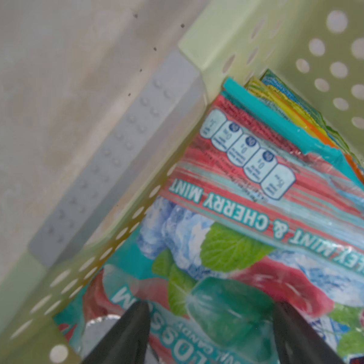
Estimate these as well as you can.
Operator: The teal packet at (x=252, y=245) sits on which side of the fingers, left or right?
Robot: Right
